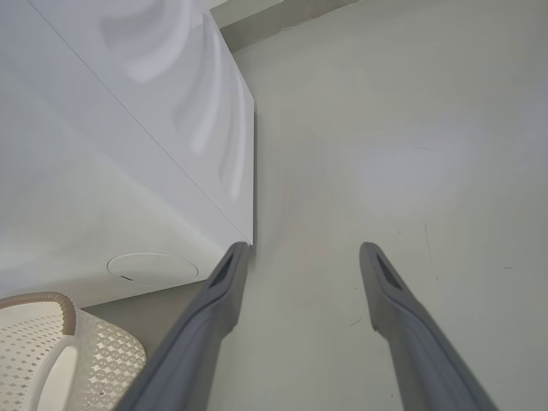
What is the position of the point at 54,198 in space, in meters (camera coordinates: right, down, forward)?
(-0.175, -0.006, 0.231)

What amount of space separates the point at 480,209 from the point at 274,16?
0.71 m

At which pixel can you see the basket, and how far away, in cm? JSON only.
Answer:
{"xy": [15, 354], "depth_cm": 43.1}

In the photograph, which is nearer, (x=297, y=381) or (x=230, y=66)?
(x=297, y=381)

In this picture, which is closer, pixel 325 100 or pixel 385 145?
pixel 385 145

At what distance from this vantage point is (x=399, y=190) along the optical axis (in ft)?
1.23

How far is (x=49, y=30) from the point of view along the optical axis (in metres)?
0.18

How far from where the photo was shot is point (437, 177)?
36.4 cm

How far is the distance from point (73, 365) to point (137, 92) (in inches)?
10.48

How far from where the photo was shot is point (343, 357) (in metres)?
0.29

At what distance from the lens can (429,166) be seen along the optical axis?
14.89 inches

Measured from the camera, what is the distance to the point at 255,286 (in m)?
0.38

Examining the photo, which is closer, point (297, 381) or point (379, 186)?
point (297, 381)

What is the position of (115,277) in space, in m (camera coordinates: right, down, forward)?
(-0.200, 0.091, 0.366)

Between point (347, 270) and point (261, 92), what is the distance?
49.1cm

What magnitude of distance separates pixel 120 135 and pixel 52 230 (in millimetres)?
130

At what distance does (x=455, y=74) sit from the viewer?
1.495 ft

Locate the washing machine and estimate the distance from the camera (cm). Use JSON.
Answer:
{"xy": [78, 142], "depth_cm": 18.6}

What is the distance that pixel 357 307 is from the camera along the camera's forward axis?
315mm
